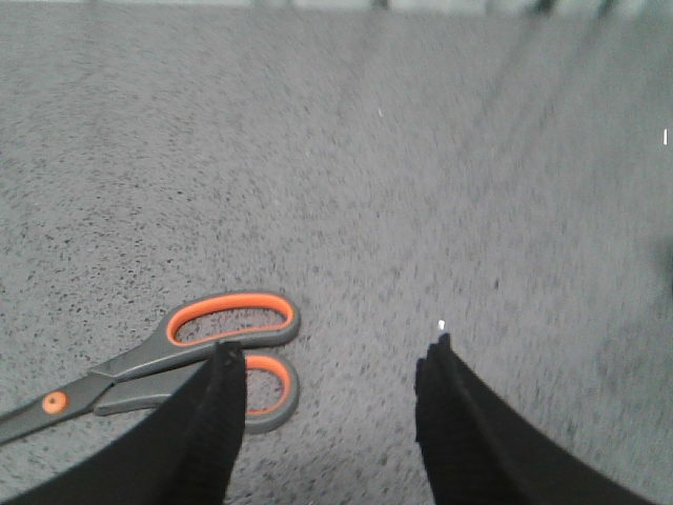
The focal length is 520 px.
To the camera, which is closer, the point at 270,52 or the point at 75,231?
the point at 75,231

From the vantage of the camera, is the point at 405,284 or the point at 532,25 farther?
the point at 532,25

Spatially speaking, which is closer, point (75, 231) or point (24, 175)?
point (75, 231)

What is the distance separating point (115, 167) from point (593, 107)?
0.440 metres

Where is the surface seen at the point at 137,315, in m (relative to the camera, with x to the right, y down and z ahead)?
(-0.108, 0.045, 0.281)

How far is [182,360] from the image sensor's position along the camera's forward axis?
0.845 ft

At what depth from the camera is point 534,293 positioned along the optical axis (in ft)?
1.099

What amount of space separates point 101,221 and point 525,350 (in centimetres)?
26.5

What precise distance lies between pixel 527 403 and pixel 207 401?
0.240 m

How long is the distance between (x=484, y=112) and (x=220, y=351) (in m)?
0.427

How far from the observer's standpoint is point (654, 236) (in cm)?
39.4

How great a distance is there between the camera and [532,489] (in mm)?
65

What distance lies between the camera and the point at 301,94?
0.448 metres

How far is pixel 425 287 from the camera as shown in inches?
12.75

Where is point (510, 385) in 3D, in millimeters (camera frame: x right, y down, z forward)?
(95, 85, 287)

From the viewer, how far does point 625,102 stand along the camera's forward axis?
0.531m

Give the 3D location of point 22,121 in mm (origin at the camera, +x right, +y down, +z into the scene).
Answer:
(-221, -77, 368)

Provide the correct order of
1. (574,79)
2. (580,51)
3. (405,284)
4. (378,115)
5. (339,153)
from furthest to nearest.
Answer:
(580,51), (574,79), (378,115), (339,153), (405,284)

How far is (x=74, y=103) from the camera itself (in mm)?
390

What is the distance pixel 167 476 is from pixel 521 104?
497 mm

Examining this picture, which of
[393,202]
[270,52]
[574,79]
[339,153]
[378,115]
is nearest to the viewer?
[393,202]

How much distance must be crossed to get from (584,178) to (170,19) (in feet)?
1.314

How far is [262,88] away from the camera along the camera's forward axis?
0.444 metres
